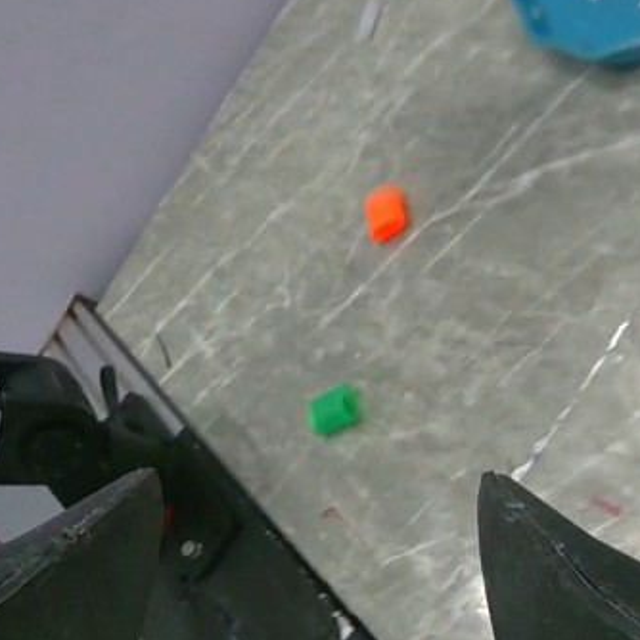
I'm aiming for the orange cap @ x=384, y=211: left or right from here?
right
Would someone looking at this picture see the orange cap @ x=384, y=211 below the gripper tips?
no
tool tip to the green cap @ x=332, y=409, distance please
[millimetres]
around 321 millimetres
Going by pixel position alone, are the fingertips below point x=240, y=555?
no
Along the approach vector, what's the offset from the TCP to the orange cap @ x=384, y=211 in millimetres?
around 337 millimetres
